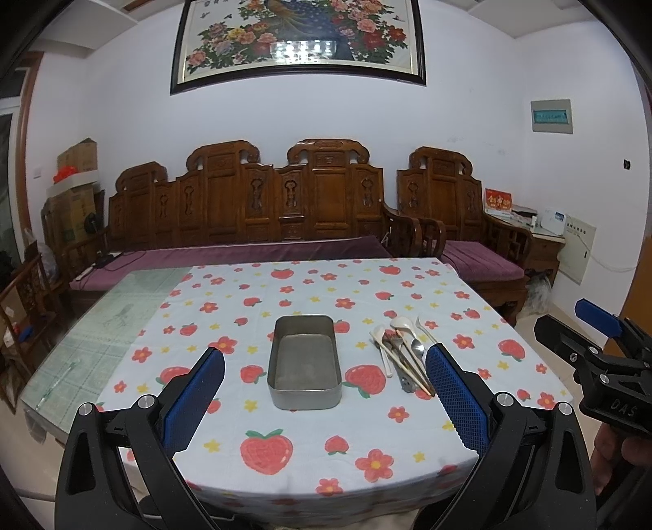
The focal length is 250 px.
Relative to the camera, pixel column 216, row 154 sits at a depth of 1.395 m.
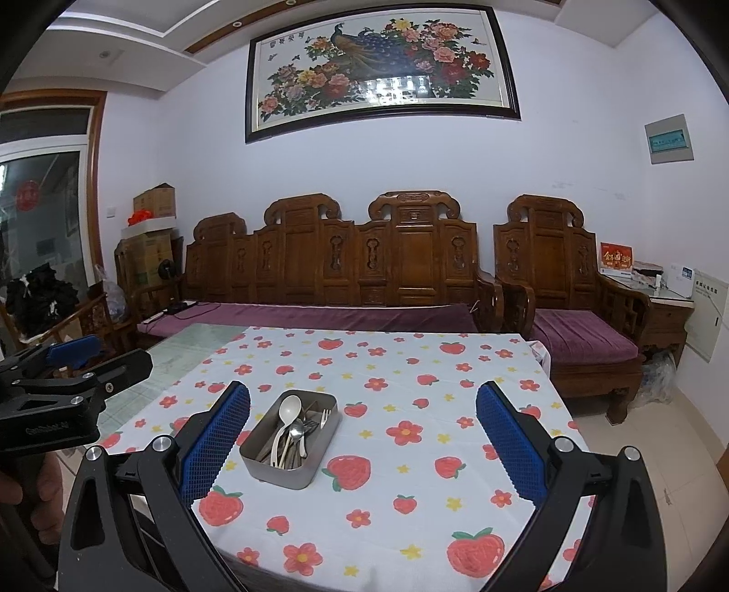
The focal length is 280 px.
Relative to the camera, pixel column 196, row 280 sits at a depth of 1.914 m.
